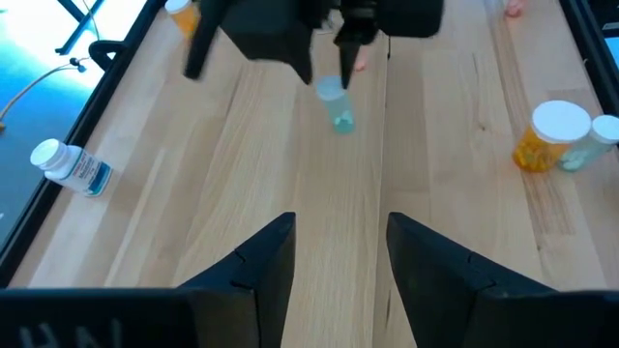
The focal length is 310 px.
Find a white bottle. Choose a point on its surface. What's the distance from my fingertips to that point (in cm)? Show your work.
Where the fingertips would meet: at (341, 231), depth ≈ 11.0 cm
White bottle: at (73, 169), depth ≈ 40.4 cm
Forward = object depth - fingertip depth = 40.4 - 11.0 = 29.4 cm
Right of the fingertips ≈ -32.1 cm
Down from the fingertips ≈ -2.9 cm
Straight-line distance = √(forward² + right² + down²) = √(29.4² + (-32.1)² + (-2.9)²) = 43.6 cm
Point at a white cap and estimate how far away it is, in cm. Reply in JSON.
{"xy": [562, 120], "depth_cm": 28.3}
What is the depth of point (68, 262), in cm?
40.1
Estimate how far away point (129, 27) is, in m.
0.613
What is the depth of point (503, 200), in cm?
32.4
